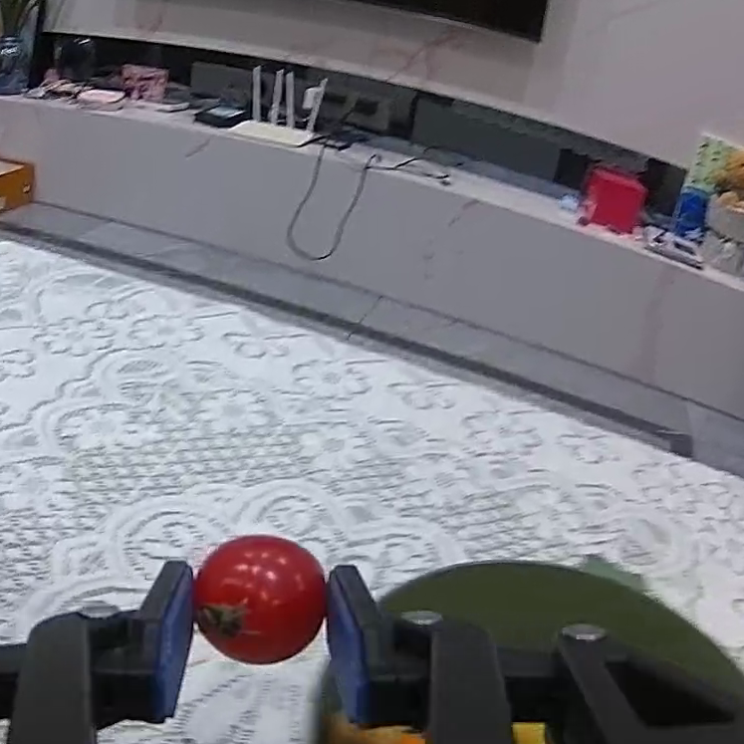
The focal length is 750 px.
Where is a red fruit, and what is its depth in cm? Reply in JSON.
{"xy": [260, 598], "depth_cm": 13.7}
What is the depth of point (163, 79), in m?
2.086
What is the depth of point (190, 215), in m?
1.938
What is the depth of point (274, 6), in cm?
183.7
